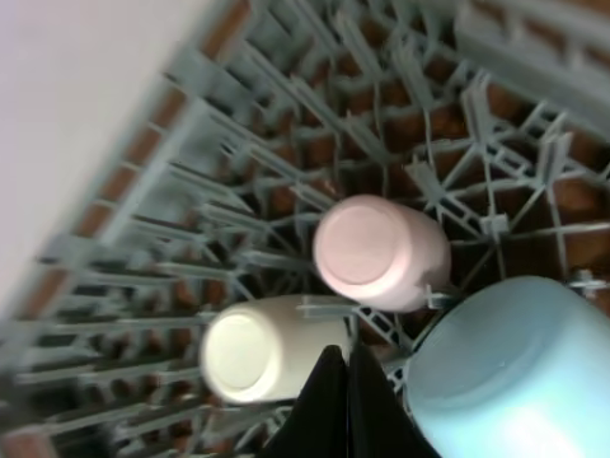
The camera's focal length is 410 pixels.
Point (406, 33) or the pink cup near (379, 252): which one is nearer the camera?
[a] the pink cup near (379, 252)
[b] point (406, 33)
[a]
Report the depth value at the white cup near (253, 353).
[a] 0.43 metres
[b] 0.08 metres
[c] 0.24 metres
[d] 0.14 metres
[c]
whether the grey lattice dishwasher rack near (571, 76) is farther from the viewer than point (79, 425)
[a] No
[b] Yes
[a]
